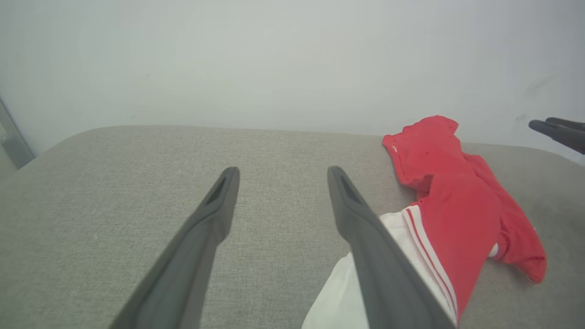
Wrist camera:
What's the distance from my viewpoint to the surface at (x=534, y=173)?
~15.1 in.
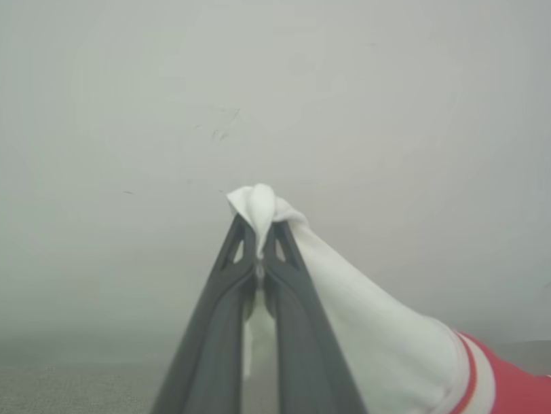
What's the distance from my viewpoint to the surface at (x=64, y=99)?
~14.4 in.
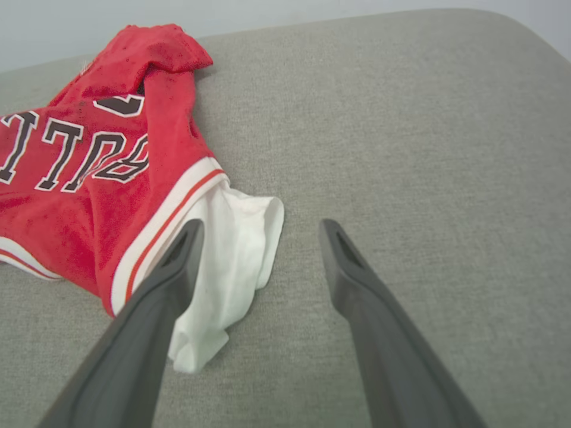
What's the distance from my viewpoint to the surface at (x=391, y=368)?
~2.6 in.
